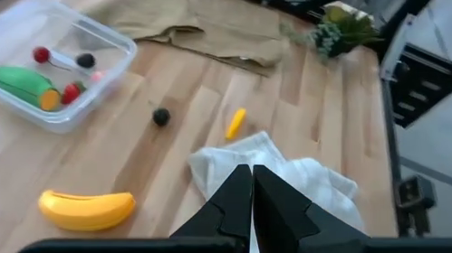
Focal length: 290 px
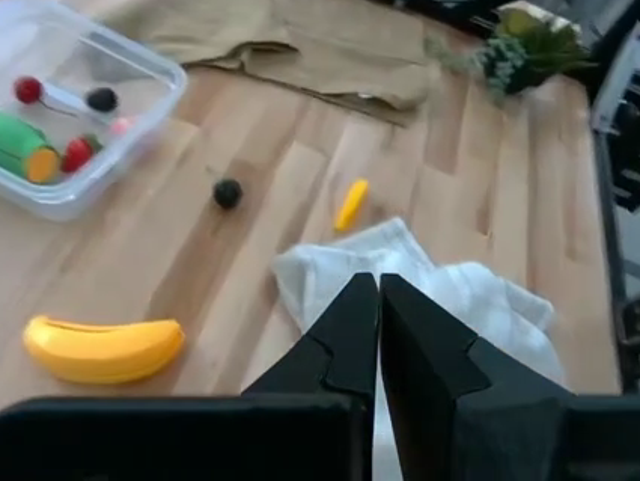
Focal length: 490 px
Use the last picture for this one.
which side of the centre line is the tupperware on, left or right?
left
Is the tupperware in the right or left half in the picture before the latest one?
left
